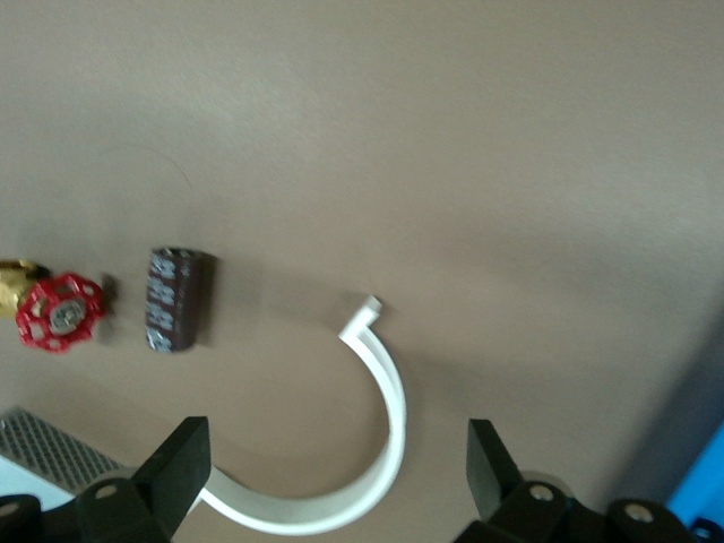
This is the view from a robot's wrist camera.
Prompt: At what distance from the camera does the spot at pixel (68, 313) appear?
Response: 26.9 centimetres

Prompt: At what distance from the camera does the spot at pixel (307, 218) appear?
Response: 26.8 centimetres

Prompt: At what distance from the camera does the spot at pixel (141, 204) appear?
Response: 27.9 centimetres

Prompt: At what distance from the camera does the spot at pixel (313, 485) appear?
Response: 30.9 centimetres

